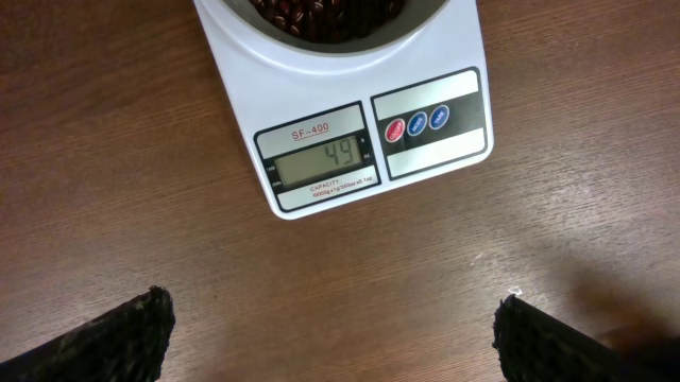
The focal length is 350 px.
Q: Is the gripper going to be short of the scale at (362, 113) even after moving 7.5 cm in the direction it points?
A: Yes.
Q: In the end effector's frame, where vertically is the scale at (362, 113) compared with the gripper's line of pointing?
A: 2.3 cm up.
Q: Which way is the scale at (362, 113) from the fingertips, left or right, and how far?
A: 1.4 cm right.
